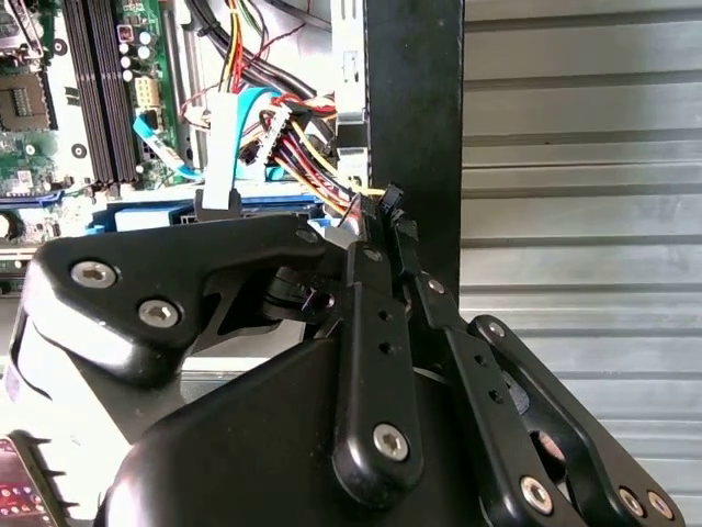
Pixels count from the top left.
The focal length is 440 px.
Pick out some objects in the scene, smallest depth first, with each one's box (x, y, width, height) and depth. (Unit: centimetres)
black metal bar: [365, 0, 99, 298]; 16.1 cm
computer motherboard: [0, 0, 180, 294]; 32.5 cm
black RAM module: [63, 0, 75, 184]; 33.0 cm

